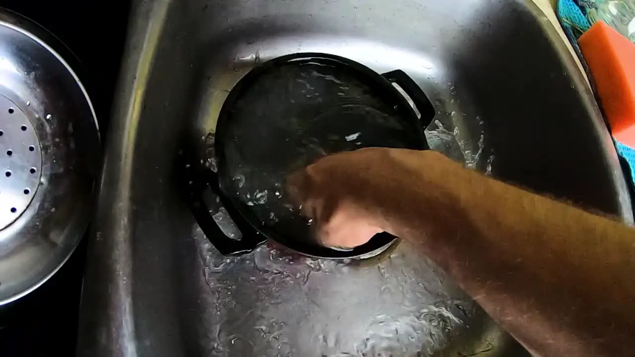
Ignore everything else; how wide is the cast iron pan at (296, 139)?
I'd estimate 257 mm.
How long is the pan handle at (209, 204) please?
122 mm or so.
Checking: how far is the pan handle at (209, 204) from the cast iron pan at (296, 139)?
approx 129 mm
